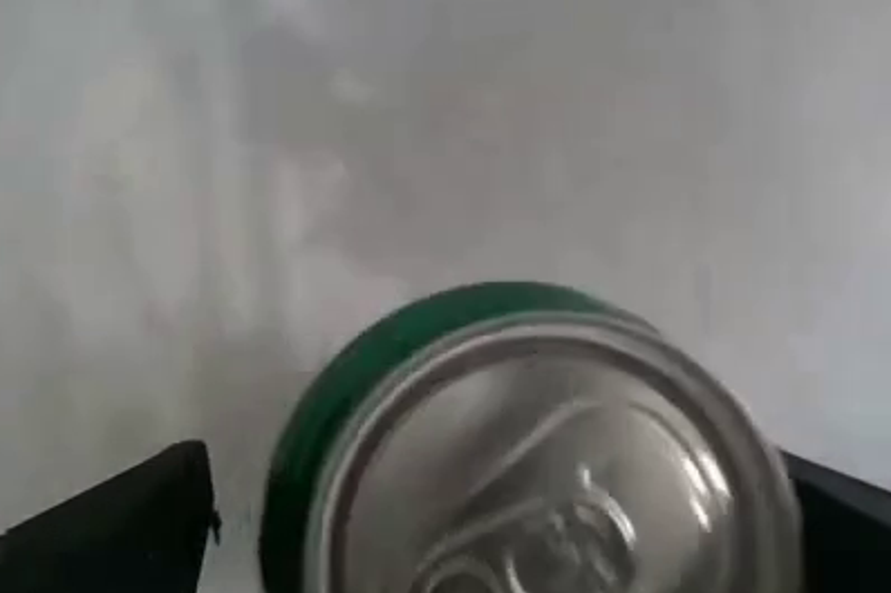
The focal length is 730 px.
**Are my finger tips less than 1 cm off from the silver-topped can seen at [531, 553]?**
no

